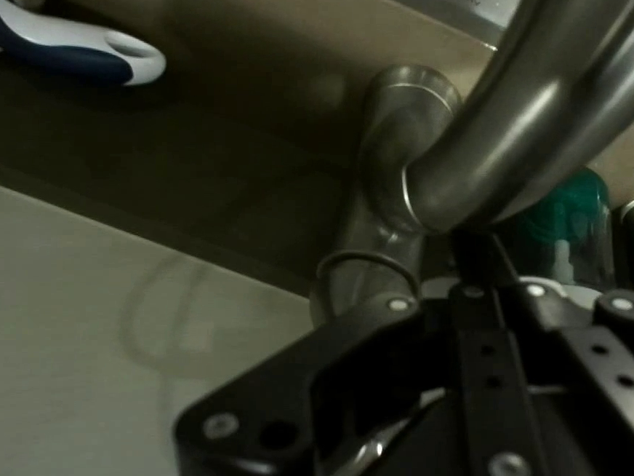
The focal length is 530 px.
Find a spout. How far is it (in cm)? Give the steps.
Position in the image: (536, 116)
Opposite edges: (511, 19), (632, 121)
Apparent size = √((632 - 511)² + (121 - 19)²) = 158 px
Actual size ≈ 3.3 cm
Depth = focal length × actual size / apparent size = 530 × 3.3 / 158 = 11.1 cm
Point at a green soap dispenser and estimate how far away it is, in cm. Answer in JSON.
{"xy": [576, 211], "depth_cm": 34.8}
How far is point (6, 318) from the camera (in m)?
0.29
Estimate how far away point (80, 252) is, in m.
0.32
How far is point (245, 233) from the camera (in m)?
0.35
